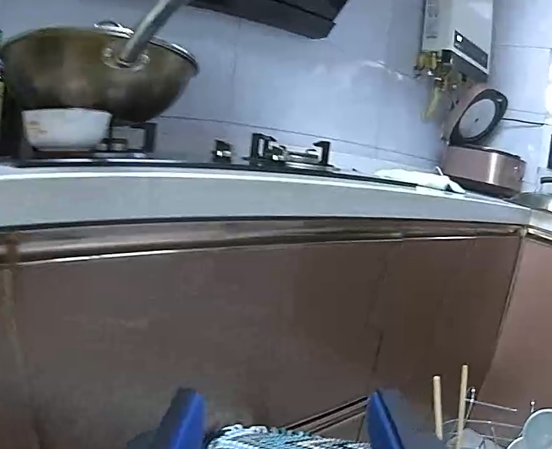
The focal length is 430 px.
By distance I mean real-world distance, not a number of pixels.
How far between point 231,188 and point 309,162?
0.435m

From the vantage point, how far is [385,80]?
4.547ft

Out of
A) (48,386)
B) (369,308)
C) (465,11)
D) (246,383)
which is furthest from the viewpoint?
(465,11)

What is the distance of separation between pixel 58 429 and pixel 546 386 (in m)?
1.169

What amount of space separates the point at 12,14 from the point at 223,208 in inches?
28.24

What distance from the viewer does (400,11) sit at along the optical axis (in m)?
1.370

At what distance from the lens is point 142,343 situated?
17.15 inches

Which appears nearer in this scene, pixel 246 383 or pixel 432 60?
pixel 246 383

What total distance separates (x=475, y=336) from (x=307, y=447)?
674mm

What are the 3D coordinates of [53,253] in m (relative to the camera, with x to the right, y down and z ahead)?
(-0.207, 0.021, 0.359)

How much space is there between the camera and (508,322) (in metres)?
1.066

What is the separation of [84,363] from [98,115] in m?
0.284

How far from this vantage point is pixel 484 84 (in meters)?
1.419

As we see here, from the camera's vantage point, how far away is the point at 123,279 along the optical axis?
40.9 centimetres

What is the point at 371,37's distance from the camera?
1.312m

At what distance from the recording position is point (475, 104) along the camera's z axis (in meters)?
1.468

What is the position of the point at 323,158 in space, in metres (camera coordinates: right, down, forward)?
(0.093, -0.133, 0.841)

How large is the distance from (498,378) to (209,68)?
117.4 cm

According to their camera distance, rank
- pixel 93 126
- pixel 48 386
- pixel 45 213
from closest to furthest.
pixel 45 213, pixel 48 386, pixel 93 126

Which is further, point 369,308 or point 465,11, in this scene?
point 465,11

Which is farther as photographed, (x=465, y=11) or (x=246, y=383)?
(x=465, y=11)

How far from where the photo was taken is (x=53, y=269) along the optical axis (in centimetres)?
36.1

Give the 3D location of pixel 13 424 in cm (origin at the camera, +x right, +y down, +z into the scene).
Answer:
(-28.0, 19.8, 34.9)
